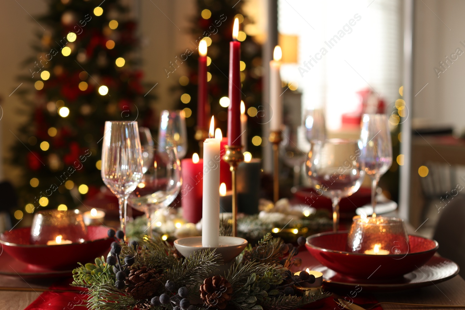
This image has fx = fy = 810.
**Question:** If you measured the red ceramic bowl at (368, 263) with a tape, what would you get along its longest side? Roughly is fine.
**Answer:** It's about 0.2 m long.

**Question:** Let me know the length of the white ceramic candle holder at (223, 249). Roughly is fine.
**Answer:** 0.1 m end to end.

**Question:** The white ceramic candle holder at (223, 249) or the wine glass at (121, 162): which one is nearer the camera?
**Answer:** Going with the white ceramic candle holder.

